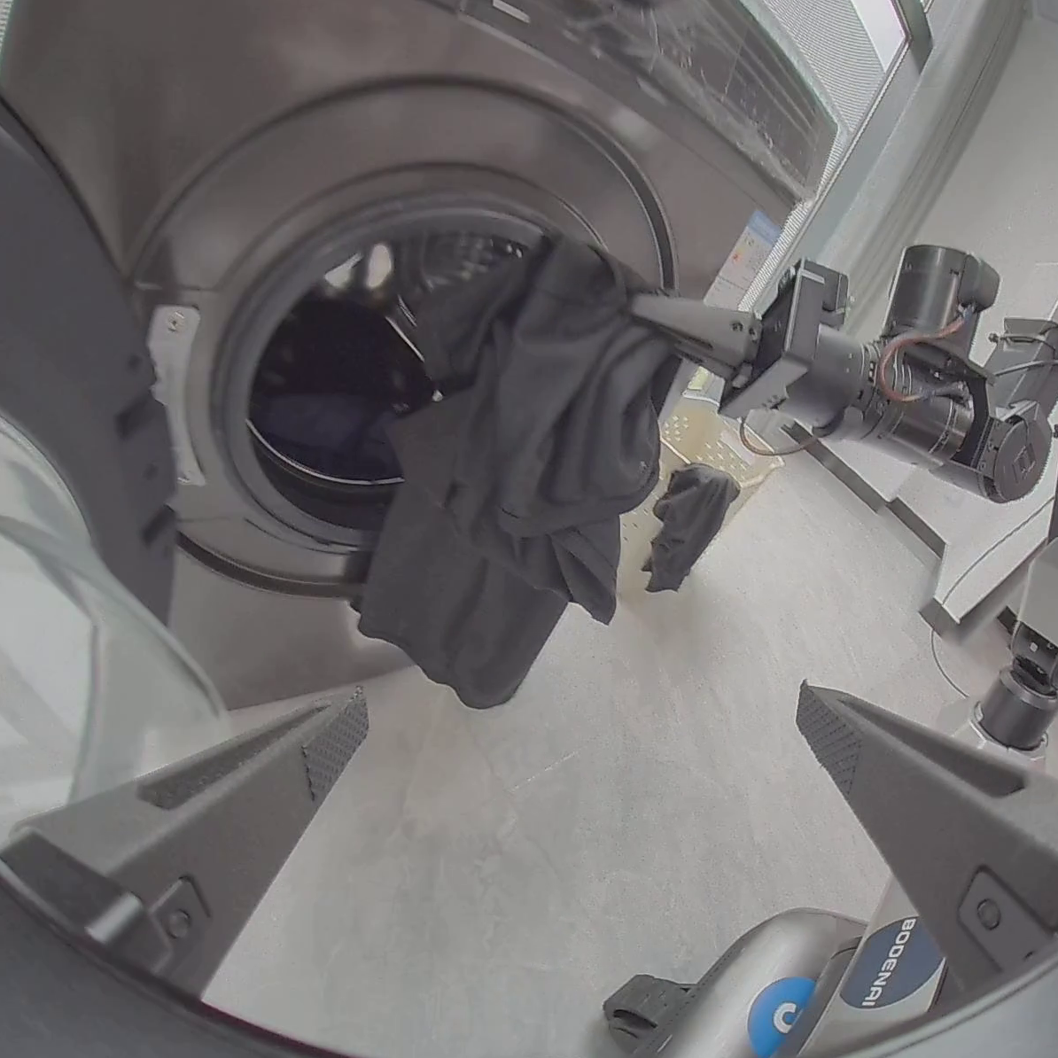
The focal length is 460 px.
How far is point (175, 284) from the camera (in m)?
0.183
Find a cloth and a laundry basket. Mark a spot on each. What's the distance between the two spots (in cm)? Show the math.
Cloth: pixel (523, 468), depth ≈ 24.0 cm
Laundry basket: pixel (694, 435), depth ≈ 110.5 cm
Difference in the image plane ≈ 33.4 cm
Depth difference = 110.5 − 24.0 = 86.5 cm
Total distance = √(difference in the image plane² + depth difference²) = √(33.4² + 86.5²) = 92.7 cm
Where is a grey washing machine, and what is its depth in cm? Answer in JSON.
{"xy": [357, 85], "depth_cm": 16.6}
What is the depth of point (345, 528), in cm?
37.6
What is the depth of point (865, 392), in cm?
21.4
